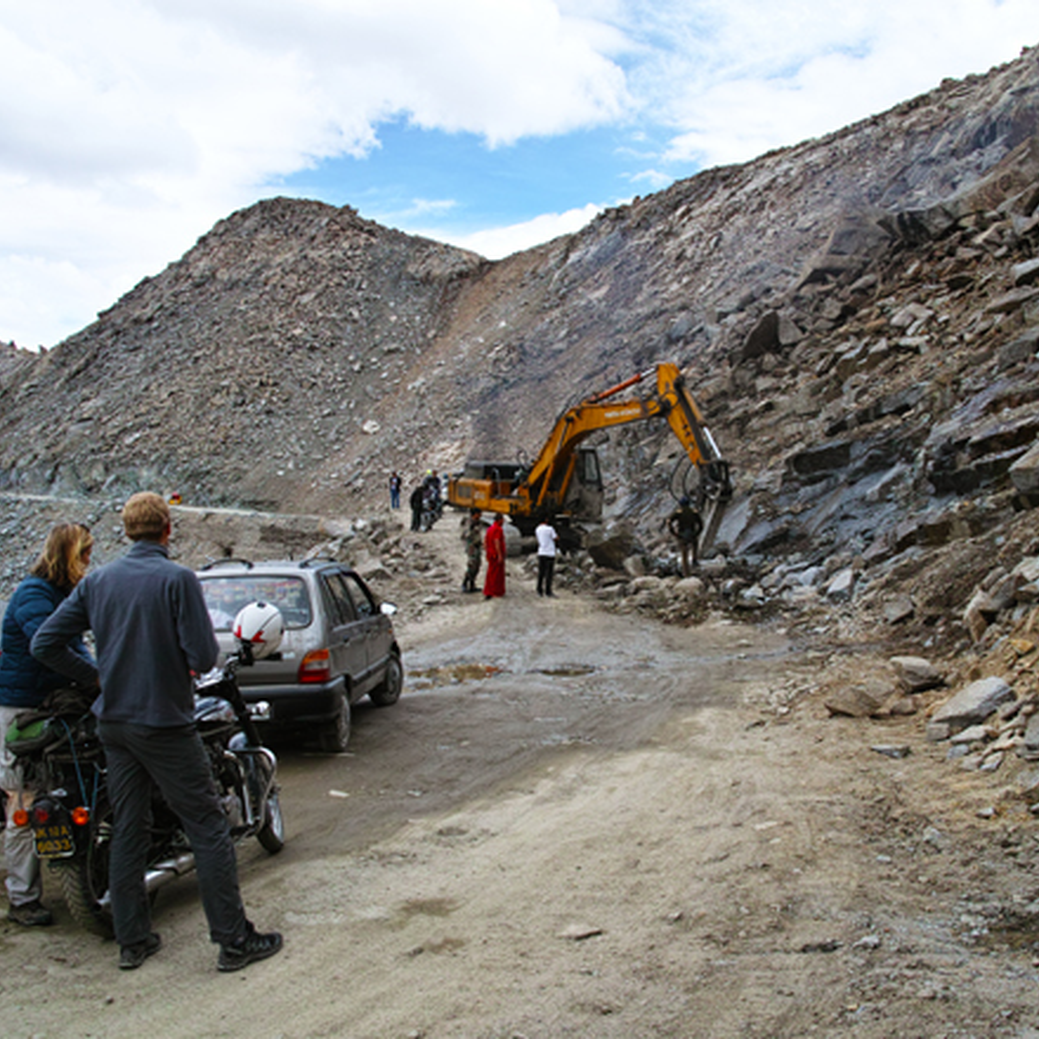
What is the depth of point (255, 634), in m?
4.887
